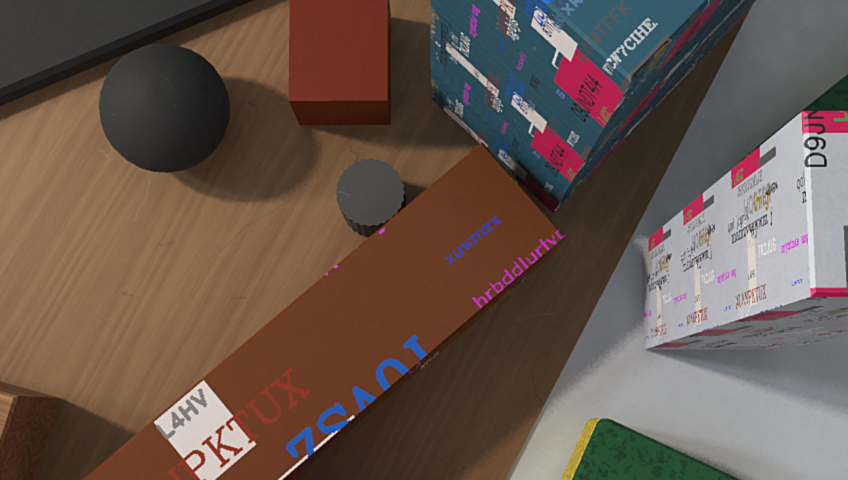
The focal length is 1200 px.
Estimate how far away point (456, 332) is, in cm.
37.2
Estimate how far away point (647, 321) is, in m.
0.40
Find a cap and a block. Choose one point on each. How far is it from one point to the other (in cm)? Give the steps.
Cap: pixel (370, 195), depth ≈ 39.0 cm
Block: pixel (340, 62), depth ≈ 39.0 cm
Difference across the image ≈ 4.4 cm
Depth difference = 39.0 − 39.0 = 0.0 cm
Distance = √(difference across the image² + depth difference²) = √(4.4² + 0.0²) = 4.4 cm
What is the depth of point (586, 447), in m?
0.38
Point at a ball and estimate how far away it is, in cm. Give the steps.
Location: (164, 108)
Edges: (99, 108), (229, 108)
Size in pixels = 229 − 99 = 130 px
Physical size ≈ 4.1 cm
Depth = focal length × physical size ÷ size in pixels = 1200 × 4.1 ÷ 130 = 37.8 cm
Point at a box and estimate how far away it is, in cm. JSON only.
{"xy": [758, 249], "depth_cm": 26.6}
